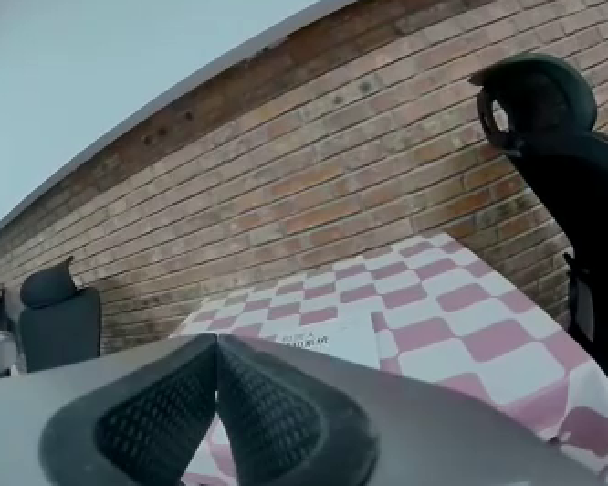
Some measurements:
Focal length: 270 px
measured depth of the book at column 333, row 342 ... 0.510 meters
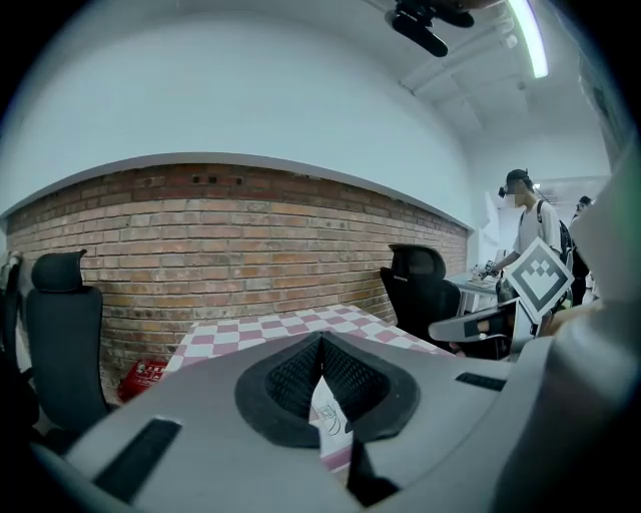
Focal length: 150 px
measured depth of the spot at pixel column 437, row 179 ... 1.121 meters
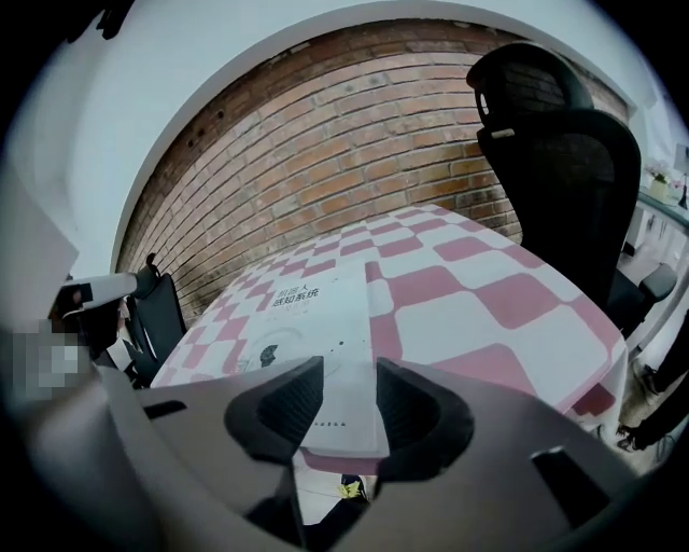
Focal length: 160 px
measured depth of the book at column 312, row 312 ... 0.231 meters
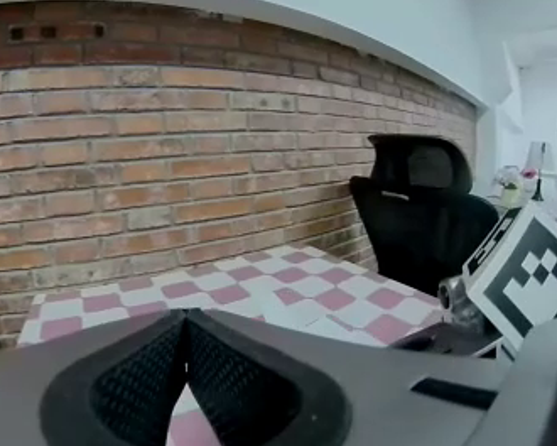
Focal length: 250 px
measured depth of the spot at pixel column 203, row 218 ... 0.657 meters
